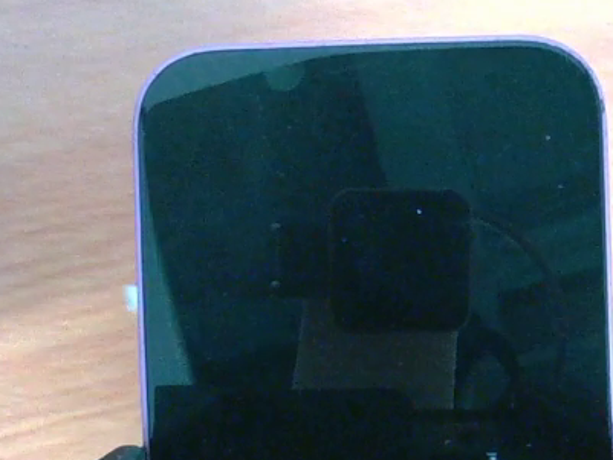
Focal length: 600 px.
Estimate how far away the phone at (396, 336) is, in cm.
8.7
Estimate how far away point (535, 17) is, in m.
0.194
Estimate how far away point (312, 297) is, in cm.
8.5
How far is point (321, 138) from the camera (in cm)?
8.5
